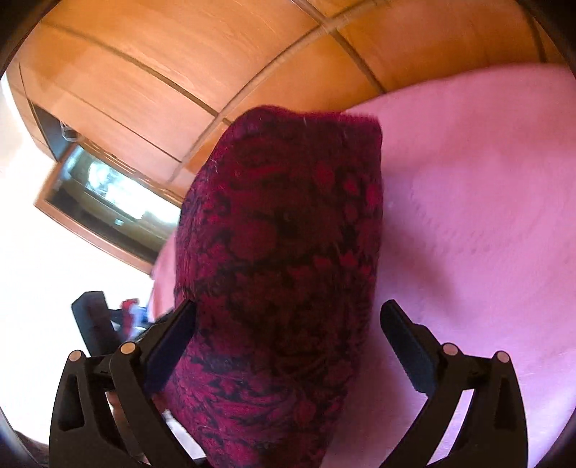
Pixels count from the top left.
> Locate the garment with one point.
x=288, y=252
